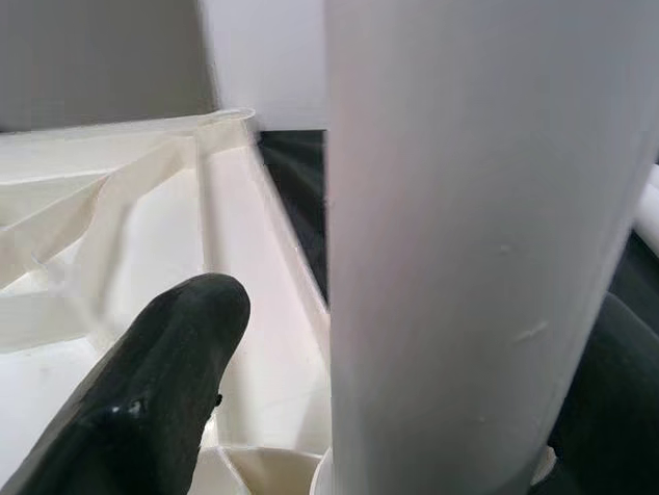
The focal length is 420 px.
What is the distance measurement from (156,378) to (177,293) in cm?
2.1

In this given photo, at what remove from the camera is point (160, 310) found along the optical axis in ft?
0.237

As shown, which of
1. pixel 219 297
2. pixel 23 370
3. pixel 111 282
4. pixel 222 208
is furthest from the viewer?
pixel 222 208

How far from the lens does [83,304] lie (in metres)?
0.270

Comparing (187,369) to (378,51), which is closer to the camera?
(378,51)

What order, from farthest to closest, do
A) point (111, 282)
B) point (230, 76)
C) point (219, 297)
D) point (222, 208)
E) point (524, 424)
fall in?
point (230, 76), point (222, 208), point (111, 282), point (219, 297), point (524, 424)

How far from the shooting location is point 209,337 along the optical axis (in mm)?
75

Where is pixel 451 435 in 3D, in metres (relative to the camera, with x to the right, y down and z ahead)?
(0.017, 0.026, 0.058)

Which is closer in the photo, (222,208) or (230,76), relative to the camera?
(222,208)

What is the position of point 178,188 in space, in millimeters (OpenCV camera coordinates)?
(-170, -67, 475)

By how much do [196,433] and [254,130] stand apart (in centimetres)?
57.6

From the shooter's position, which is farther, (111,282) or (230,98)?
(230,98)

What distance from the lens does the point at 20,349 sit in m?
0.240

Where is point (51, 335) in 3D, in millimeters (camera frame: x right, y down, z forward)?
(-160, 50, 244)

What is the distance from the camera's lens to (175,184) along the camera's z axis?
0.485 meters

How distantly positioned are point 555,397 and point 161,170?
19.88 inches

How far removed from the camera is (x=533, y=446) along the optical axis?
6.3cm

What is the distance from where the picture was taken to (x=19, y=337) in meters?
0.242

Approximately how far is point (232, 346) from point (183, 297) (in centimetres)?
1.6

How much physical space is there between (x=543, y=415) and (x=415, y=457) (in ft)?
0.063

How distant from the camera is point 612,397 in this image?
6.0cm

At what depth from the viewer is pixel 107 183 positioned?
0.456 m
